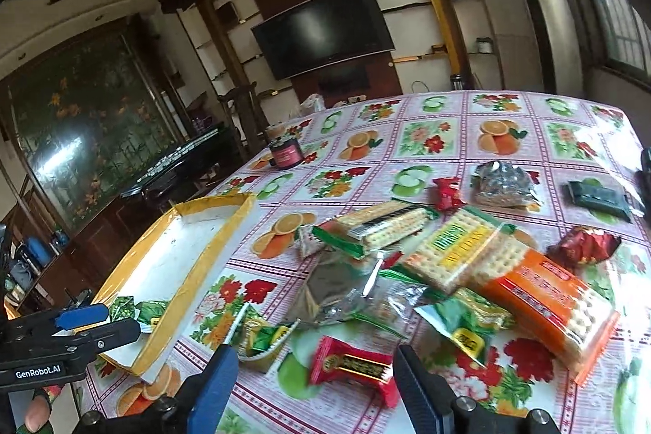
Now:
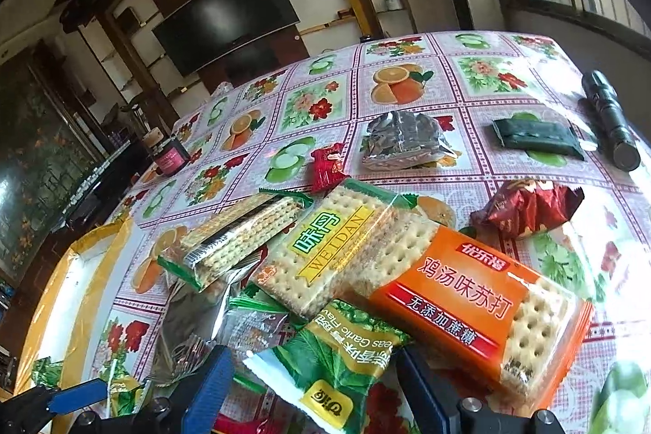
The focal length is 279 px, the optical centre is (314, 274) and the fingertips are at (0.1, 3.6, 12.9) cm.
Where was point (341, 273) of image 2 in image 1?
[468, 266]
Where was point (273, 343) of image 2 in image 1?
[418, 304]
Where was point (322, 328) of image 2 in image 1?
[462, 297]
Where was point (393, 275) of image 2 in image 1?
[502, 273]
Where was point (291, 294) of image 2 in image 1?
[435, 274]
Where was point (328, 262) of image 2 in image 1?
[460, 258]
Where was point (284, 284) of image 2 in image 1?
[428, 267]
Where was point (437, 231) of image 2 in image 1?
[528, 251]
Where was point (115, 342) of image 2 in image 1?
[230, 294]
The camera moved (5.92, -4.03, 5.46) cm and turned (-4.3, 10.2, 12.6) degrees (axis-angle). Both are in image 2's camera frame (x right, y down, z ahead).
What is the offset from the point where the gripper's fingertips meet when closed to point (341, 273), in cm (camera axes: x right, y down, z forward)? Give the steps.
In image 1: (468, 266)
Lens distortion: too large to triangulate
Depth by eye ~ 14.2 cm
Right of the camera = (x - centre x) * depth / focal length = (341 - 314) * 14.2 / 279 = 1.4 cm
Down from the camera = (y - centre y) * depth / focal length = (273 - 274) * 14.2 / 279 = -0.1 cm
From the fingertips = (right, down, depth) - fingertips = (1.4, -0.1, 14.2) - (0.1, 3.6, 12.9) = (1.3, -3.7, 1.3) cm
Between the fingers? no
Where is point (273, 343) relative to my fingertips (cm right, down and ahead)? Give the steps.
In image 1: (418, 304)
Lens distortion: too large to triangulate
Depth by eye ~ 13.6 cm
Right of the camera = (x - centre x) * depth / focal length = (273 - 314) * 13.6 / 279 = -2.0 cm
Down from the camera = (y - centre y) * depth / focal length = (343 - 274) * 13.6 / 279 = 3.4 cm
From the fingertips = (right, down, depth) - fingertips = (-2.0, 3.4, 13.6) - (0.1, 3.6, 12.9) = (-2.1, -0.2, 0.7) cm
Between the fingers? maybe
